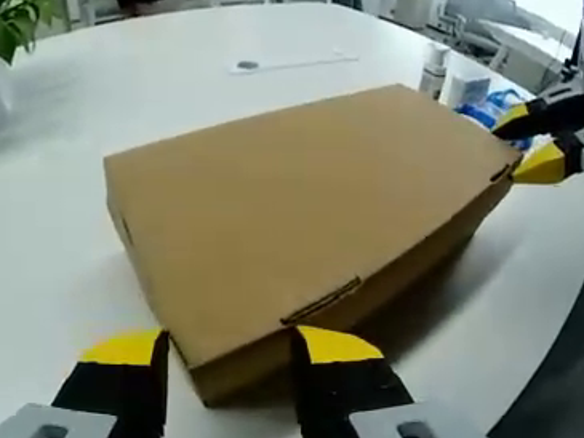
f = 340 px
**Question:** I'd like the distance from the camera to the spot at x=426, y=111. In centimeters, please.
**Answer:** 26.4 cm

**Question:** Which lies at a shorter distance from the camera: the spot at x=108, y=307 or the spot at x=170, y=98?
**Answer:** the spot at x=108, y=307

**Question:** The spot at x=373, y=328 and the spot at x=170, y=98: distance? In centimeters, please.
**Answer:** 40.5 cm

